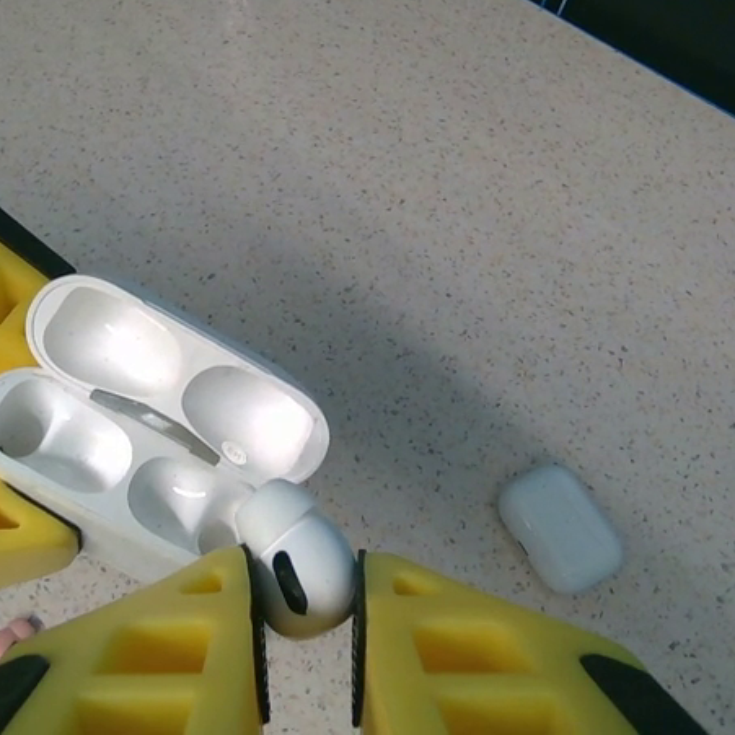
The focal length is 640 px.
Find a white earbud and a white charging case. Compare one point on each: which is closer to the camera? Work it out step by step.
White earbud: pixel (303, 554), depth ≈ 8.4 cm
White charging case: pixel (152, 507), depth ≈ 11.6 cm
Compare the depths: 8.4 < 11.6
Closer: white earbud
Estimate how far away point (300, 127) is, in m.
0.468
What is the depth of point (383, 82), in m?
0.498
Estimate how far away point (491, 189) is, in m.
0.447
